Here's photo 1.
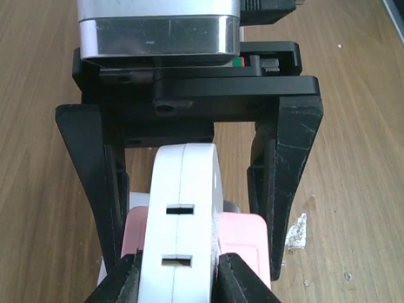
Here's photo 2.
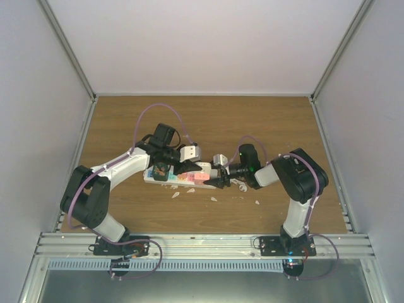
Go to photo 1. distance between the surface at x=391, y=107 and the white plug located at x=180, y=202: 0.271 meters
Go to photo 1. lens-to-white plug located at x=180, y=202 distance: 0.087 meters
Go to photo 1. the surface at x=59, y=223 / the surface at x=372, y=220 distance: 0.215 meters
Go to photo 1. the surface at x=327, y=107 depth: 0.292 meters
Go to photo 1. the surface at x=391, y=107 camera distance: 0.297 meters
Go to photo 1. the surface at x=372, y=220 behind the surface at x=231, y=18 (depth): 0.159 meters
